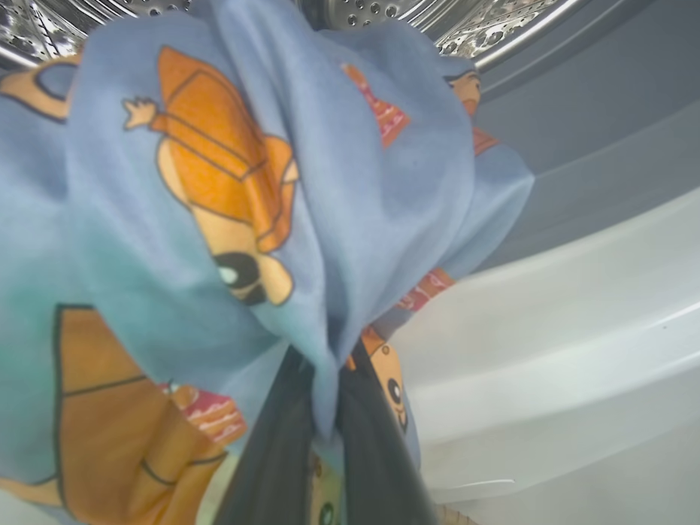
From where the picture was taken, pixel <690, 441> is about 50 centimeters away.
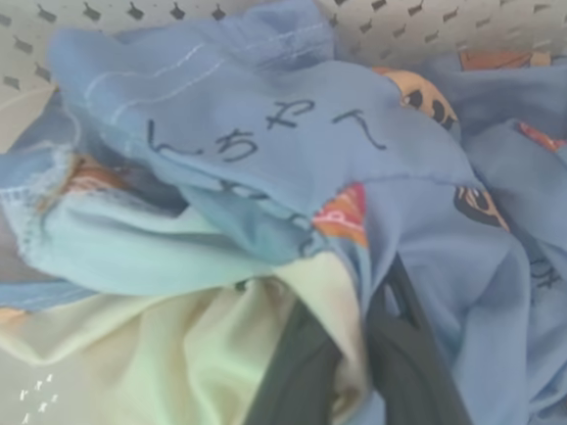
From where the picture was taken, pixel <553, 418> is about 15 centimeters away.
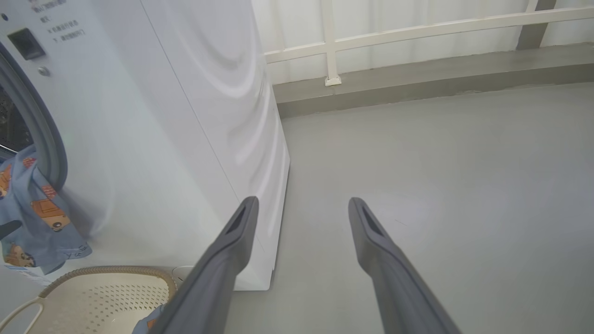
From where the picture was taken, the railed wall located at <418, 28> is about 92 centimeters away.
